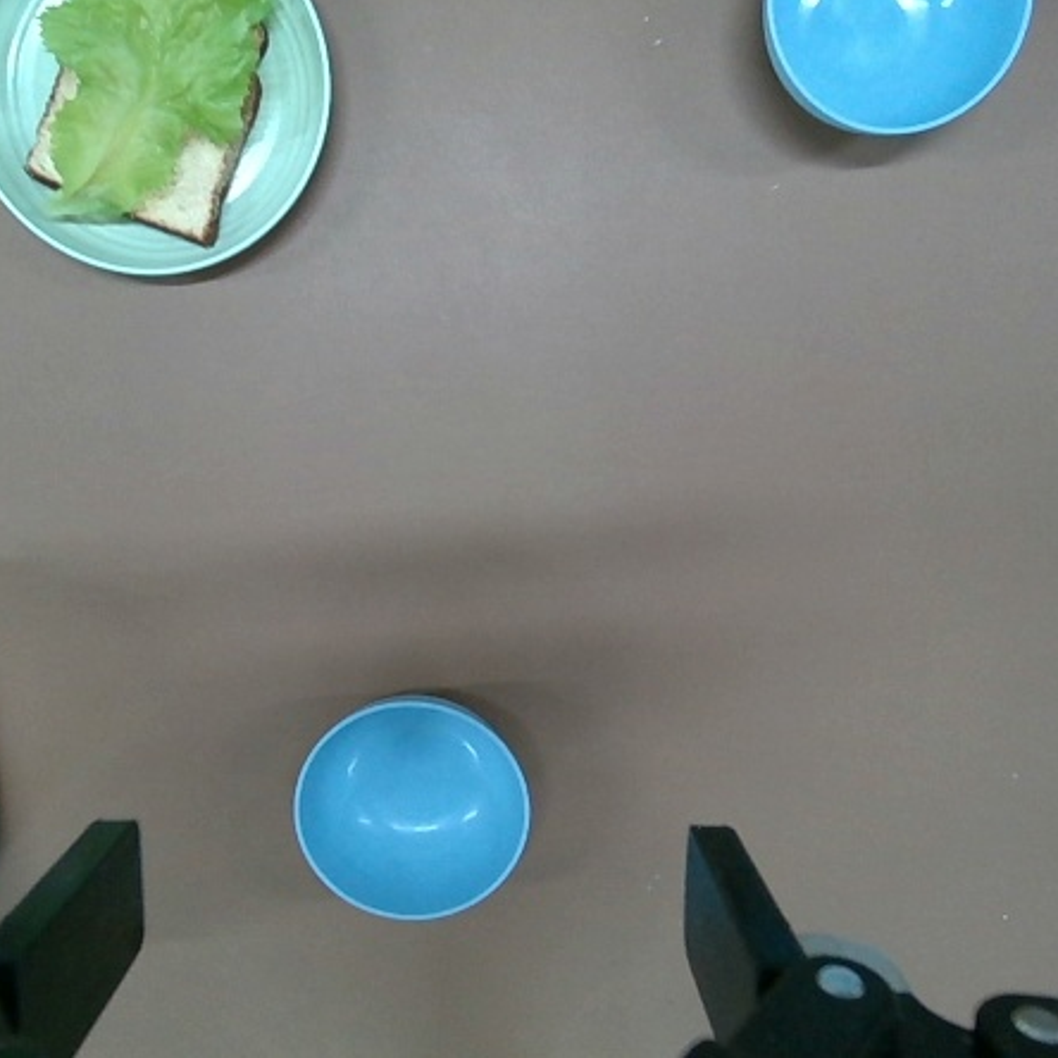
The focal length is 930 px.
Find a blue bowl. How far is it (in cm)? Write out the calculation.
Position in the image: (413, 808)
Endpoints: (331, 729), (492, 890)
Apparent span = sqrt((492 - 331)^2 + (890 - 729)^2) = 228 px
True span: about 13.1 cm
Depth = focal length * true span / apparent span = 930 * 13.1 / 228 = 53.4 cm
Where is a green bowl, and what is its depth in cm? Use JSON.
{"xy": [5, 70], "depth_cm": 50.0}
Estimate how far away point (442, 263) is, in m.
0.527
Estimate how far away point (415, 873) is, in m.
0.557
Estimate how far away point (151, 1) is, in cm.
47.6
